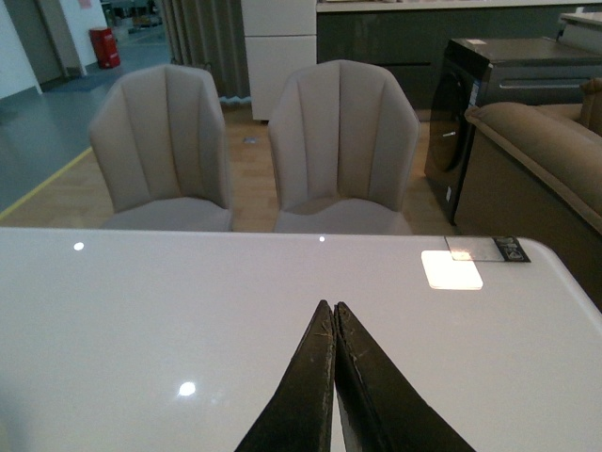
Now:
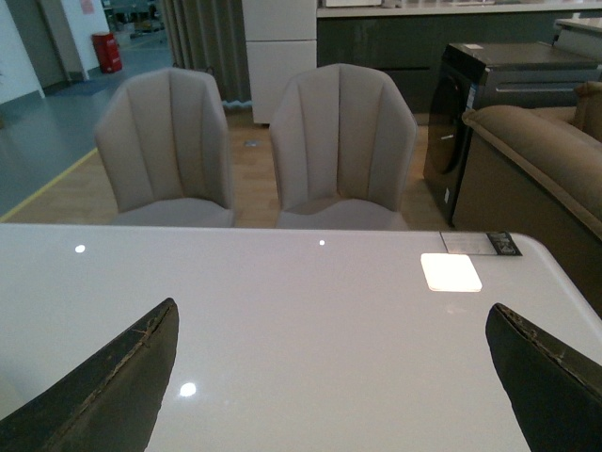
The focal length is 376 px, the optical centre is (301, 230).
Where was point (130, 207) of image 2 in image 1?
[126, 207]
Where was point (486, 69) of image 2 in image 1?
[490, 65]
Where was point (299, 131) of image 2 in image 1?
[299, 129]
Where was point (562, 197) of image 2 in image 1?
[569, 197]
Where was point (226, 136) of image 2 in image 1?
[223, 134]
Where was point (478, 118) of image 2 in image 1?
[481, 115]
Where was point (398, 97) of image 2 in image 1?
[400, 94]
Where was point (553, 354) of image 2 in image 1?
on the gripper
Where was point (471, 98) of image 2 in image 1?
[474, 95]
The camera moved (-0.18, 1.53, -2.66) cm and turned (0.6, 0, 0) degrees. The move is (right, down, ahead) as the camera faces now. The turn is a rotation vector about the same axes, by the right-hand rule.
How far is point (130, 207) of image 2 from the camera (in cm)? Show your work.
Same point in image 1: (126, 207)
Lens distortion: small
Without the rotation = (126, 207) rotated by (-0.6, 0, 0) degrees = (126, 211)
Shift in x = 126 - 130 = -4 px, too small to triangulate
Depth ~ 138.0 cm
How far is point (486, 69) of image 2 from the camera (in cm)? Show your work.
Same point in image 1: (490, 65)
Lens distortion: small
Without the rotation = (490, 65) rotated by (-0.6, 0, 0) degrees = (489, 70)
Shift in x = 489 - 486 = 3 px, too small to triangulate
Depth ~ 161.3 cm
